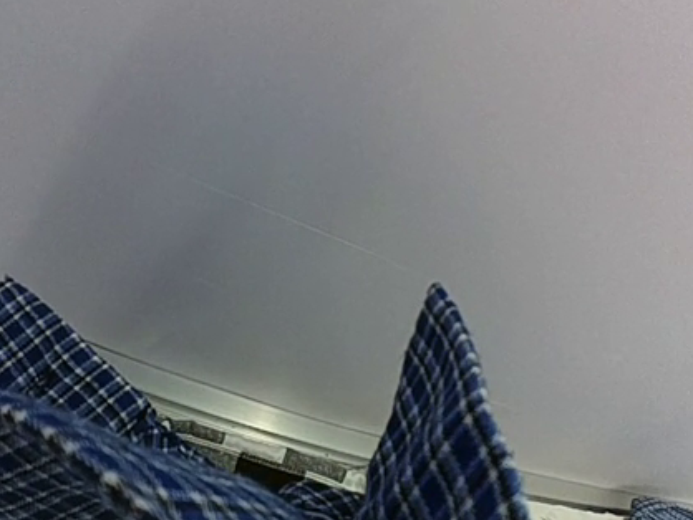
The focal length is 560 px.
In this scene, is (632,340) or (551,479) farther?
(551,479)

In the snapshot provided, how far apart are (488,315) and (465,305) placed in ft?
0.05

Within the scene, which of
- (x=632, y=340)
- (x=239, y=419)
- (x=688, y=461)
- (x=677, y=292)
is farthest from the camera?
(x=688, y=461)

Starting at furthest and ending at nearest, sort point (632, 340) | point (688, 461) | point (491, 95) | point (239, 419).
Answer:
point (688, 461) > point (239, 419) > point (632, 340) > point (491, 95)

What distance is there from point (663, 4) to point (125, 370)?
377 mm

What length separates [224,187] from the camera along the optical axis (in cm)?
26.0

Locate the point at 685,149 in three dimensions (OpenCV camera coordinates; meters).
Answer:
(0.155, -0.051, 0.221)

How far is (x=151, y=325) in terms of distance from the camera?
0.34m

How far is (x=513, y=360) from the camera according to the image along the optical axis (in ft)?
1.10

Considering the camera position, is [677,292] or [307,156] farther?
[677,292]

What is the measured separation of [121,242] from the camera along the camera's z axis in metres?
0.29

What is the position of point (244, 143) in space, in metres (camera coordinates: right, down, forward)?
(-0.045, -0.052, 0.243)

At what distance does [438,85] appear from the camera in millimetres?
215

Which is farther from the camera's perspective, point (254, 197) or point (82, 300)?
point (82, 300)

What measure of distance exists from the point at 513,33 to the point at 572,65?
2.8 centimetres

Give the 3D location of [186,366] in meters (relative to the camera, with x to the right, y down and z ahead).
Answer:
(-0.111, 0.073, 0.371)

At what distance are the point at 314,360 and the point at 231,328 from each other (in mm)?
57

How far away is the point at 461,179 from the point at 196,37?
0.13 meters

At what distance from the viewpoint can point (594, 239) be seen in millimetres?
263

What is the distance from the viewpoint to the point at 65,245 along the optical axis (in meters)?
0.30

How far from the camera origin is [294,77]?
218 mm

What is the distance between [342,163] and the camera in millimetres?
246

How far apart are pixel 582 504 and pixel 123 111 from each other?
1.586 feet
